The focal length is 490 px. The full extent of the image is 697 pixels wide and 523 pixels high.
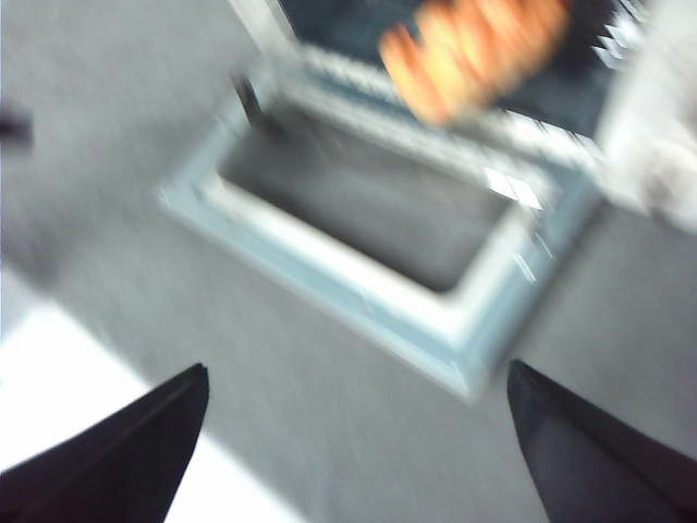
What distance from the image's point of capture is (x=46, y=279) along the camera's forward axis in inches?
18.15

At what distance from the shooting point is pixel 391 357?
0.345m

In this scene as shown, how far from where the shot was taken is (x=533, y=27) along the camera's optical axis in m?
0.285

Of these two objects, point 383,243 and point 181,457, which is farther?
point 383,243

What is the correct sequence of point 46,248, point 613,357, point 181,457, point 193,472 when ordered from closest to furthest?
point 181,457 < point 613,357 < point 193,472 < point 46,248

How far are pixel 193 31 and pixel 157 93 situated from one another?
0.083 m

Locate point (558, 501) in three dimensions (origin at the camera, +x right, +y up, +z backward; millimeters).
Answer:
(40, -48, -97)

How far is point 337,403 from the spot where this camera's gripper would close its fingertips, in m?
0.233

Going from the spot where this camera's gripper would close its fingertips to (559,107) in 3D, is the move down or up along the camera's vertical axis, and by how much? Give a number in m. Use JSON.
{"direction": "up", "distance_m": 0.124}

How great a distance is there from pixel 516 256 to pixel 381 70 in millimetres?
169

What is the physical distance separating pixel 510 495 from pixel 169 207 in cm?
36.0

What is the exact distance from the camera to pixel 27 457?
1.306ft

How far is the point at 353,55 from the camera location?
378mm

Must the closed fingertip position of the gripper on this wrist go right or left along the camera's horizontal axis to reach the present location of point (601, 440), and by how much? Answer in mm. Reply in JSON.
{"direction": "right", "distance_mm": 40}

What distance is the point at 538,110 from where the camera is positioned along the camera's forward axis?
31.0cm

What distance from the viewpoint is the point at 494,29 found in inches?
11.23

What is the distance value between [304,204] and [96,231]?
0.210m

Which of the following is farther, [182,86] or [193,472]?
[182,86]

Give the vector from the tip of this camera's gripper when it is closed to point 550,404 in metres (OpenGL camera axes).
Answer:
(0.037, 0.001, 0.026)

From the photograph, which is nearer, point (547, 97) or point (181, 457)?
point (181, 457)

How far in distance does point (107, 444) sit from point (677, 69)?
0.240 metres

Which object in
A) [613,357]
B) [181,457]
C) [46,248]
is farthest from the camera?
[46,248]

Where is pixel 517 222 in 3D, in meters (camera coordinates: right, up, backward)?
(0.116, 0.027, -0.355)

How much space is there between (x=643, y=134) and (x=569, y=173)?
0.076 meters

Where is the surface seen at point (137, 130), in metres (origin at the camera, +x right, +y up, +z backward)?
(-0.222, 0.131, -0.500)

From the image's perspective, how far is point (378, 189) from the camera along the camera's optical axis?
15.65 inches

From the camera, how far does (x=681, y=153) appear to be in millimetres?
244
